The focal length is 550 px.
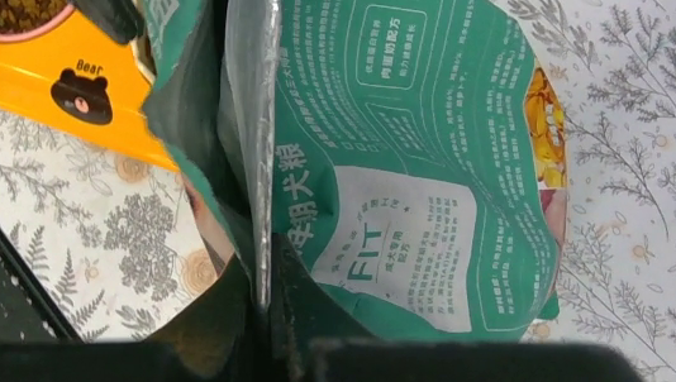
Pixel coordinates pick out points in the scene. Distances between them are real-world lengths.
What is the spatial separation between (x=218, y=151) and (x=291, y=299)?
43 millimetres

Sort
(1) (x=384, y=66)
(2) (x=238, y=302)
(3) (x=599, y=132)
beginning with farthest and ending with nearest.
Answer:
(3) (x=599, y=132) → (1) (x=384, y=66) → (2) (x=238, y=302)

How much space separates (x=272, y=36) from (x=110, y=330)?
370mm

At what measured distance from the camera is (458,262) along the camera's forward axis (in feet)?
0.677

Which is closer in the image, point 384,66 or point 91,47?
point 384,66

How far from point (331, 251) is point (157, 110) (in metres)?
0.092

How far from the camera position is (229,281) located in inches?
4.13

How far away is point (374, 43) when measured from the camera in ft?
0.697

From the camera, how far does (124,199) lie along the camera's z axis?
16.60 inches

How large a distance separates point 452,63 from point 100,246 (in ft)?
1.035

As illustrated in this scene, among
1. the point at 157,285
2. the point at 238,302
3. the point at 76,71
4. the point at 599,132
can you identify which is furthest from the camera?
the point at 599,132

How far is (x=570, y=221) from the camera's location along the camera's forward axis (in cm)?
45.0

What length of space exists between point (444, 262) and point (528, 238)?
0.046 metres

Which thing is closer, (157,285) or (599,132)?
(157,285)

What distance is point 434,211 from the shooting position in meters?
0.204

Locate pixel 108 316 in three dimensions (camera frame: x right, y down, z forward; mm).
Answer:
(-179, 99, 410)

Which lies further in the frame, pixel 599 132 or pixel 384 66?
pixel 599 132

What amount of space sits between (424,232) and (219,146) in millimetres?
100

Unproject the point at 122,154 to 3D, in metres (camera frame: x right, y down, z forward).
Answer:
(-0.175, -0.029, 0.425)

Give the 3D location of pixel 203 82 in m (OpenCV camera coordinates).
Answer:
(-0.031, -0.024, 0.121)

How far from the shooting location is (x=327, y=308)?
93 millimetres

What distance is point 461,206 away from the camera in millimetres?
209

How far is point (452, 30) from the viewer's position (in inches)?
8.92
